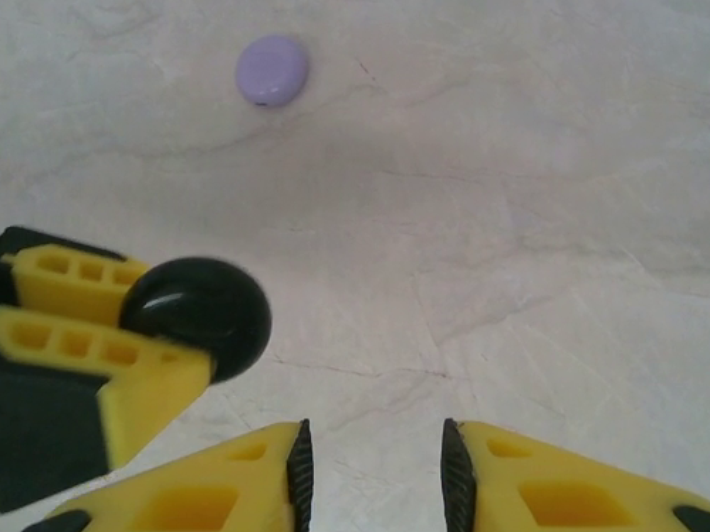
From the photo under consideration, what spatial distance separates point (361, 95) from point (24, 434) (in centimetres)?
27.3

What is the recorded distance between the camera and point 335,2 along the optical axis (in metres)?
0.381

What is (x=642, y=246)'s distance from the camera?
281 millimetres

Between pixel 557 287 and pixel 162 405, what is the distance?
8.07 inches

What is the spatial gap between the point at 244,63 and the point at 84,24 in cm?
18.8

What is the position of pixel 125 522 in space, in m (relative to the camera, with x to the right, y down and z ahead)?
(-0.025, 0.028, 0.063)

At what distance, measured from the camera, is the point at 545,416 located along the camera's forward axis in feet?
0.911

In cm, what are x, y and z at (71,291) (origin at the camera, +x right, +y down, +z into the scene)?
(-9.0, 0.8, 17.9)

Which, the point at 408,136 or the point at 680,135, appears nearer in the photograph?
the point at 680,135

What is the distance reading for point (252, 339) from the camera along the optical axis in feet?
0.605

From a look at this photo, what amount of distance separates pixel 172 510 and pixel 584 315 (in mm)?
253

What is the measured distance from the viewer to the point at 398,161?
336mm

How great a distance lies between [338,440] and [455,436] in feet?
0.772

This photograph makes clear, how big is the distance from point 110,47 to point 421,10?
255 mm

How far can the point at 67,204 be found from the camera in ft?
1.363

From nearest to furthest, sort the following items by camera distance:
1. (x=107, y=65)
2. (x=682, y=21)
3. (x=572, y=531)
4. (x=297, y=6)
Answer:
(x=572, y=531) < (x=682, y=21) < (x=297, y=6) < (x=107, y=65)

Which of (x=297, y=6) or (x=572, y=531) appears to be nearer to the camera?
(x=572, y=531)

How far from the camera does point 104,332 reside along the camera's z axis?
0.550ft

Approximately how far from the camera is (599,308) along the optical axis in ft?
0.921

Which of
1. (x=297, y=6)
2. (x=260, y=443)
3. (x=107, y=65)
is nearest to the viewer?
(x=260, y=443)

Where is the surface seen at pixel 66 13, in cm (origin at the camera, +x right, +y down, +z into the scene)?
(-24.8, -21.7, 47.0)

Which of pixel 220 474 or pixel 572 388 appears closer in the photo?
pixel 220 474

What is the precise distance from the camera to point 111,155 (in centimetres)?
41.3
